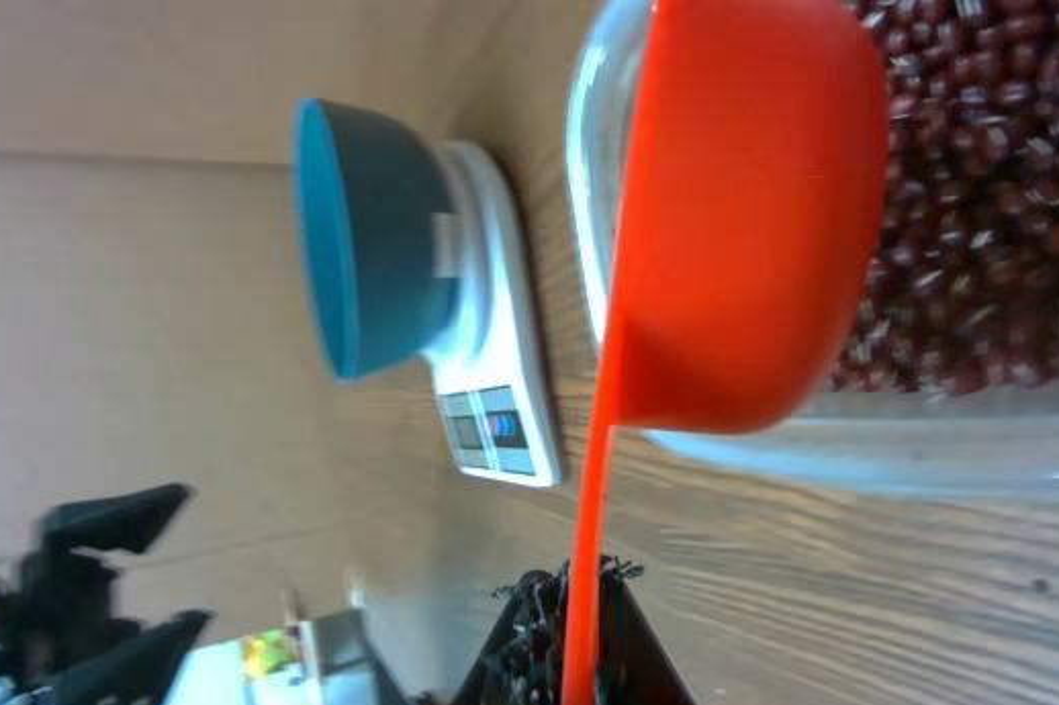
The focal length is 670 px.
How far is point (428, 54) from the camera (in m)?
0.496
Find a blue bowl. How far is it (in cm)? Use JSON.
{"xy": [371, 184], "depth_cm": 32.6}
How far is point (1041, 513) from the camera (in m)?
0.160
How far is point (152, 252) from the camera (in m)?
0.999
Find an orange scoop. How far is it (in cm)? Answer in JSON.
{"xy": [755, 160], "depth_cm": 8.9}
